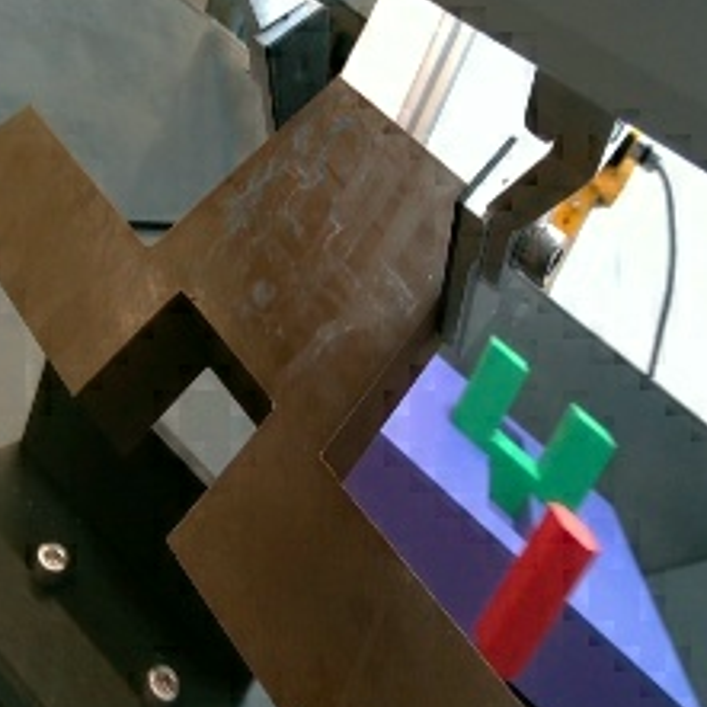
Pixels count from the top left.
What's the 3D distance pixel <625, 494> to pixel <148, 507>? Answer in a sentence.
distance from pixel <625, 494> to pixel <148, 507> is roughly 52.0 cm
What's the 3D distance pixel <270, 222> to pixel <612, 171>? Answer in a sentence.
distance from pixel <270, 222> to pixel <612, 171> is roughly 54.0 cm
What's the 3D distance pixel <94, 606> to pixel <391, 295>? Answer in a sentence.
distance from pixel <94, 606> to pixel <391, 295> is roughly 13.8 cm
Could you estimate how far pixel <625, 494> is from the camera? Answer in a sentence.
Looking through the camera, pixel <625, 494> is about 54.4 cm away.
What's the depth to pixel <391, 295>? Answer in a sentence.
Along the camera's viewing axis, pixel <391, 295> is 11.7 cm out.
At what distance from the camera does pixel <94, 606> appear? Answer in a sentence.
Along the camera's viewing axis, pixel <94, 606> is 17.4 cm out.
